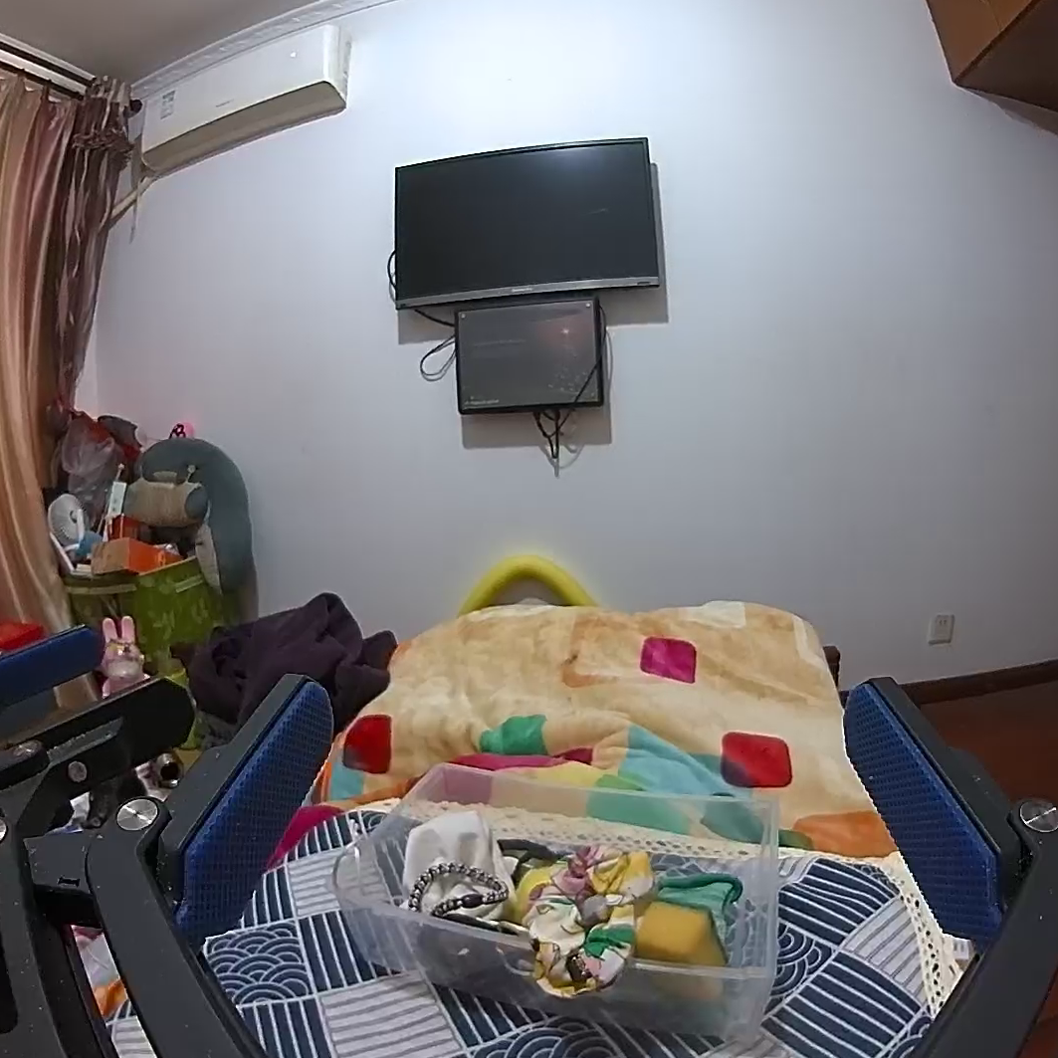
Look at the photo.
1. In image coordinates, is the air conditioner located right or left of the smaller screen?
Left
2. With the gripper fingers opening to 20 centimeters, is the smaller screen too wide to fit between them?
Yep
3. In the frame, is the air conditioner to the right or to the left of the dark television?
Left
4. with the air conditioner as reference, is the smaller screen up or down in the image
Down
